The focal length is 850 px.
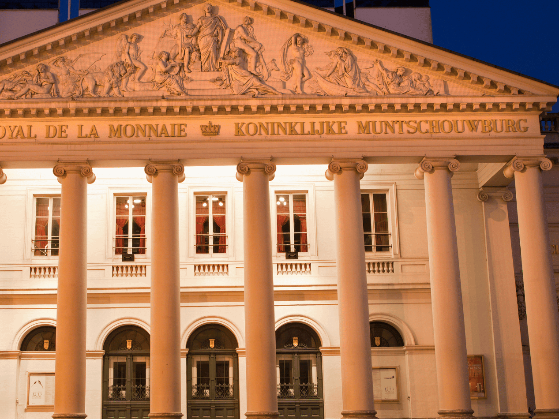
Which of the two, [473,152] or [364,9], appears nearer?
[473,152]

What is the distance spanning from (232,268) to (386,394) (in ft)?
22.8

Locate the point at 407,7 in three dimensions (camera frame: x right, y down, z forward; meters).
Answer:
(5.69, -9.09, 38.76)

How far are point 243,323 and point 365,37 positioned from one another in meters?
10.9

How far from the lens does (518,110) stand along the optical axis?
28150mm

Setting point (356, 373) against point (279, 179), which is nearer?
point (356, 373)

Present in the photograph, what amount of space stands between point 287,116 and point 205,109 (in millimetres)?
2631

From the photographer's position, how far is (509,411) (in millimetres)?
29282

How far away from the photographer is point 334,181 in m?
27.4

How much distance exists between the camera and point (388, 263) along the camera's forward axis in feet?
102

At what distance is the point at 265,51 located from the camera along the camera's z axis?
27.6m

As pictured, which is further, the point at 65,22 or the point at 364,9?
the point at 364,9

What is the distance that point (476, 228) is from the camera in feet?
102

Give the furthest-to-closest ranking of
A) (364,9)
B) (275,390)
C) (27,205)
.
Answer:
1. (364,9)
2. (27,205)
3. (275,390)

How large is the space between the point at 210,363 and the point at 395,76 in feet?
39.1

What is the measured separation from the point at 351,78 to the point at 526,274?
823cm

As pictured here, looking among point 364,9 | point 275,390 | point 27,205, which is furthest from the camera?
point 364,9

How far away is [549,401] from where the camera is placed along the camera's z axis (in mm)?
26220

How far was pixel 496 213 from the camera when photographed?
1221 inches

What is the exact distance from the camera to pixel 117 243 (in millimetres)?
30819

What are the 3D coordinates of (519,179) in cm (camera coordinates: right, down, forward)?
(765, -97, 2805)

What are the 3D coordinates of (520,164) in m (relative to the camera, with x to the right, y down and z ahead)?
(7.67, -1.43, 27.92)

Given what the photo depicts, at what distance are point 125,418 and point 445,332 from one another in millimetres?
11474
